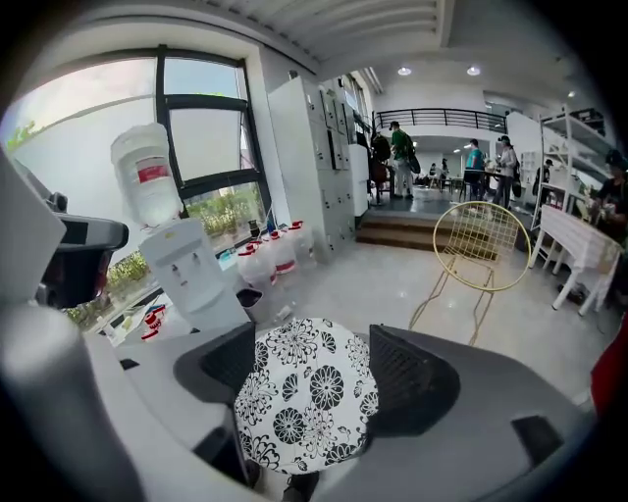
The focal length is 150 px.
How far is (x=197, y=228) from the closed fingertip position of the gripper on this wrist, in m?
0.742

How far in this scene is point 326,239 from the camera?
1.481 m

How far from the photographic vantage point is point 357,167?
69.52 inches

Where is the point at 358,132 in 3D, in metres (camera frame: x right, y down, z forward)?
(0.819, -2.060, 2.021)

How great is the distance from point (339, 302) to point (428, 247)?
129.5cm

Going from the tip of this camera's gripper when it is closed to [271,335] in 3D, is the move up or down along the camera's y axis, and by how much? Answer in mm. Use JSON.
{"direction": "down", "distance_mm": 188}

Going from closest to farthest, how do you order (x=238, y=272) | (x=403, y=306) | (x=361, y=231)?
(x=403, y=306) < (x=238, y=272) < (x=361, y=231)

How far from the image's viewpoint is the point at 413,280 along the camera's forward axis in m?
1.162

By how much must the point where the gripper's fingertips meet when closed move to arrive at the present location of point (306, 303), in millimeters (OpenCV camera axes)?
(-20, 338, 1060)

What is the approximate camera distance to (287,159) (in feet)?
4.179

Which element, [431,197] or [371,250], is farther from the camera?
[431,197]

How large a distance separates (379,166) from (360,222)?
1137mm

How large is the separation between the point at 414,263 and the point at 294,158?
1.579 m

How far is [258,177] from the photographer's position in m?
1.524

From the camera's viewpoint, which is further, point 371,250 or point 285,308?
point 371,250

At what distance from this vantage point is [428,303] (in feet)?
3.026

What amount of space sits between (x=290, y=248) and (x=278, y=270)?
0.225m

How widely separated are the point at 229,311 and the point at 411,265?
1630 millimetres

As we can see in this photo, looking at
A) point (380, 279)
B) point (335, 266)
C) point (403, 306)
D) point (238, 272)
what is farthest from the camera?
point (335, 266)

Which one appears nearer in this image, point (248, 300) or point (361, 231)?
point (248, 300)

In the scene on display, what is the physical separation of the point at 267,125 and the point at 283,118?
218 mm

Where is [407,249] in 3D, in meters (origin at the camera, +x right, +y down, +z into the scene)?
(1.172, -0.067, 1.596)

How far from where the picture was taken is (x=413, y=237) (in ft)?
5.348

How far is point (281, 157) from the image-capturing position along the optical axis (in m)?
1.303

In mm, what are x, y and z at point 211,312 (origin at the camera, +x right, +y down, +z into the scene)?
(-539, 314, 700)

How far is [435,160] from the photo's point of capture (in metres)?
4.519

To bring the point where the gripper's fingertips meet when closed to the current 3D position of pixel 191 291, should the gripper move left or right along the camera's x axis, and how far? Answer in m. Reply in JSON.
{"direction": "left", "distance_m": 0.577}
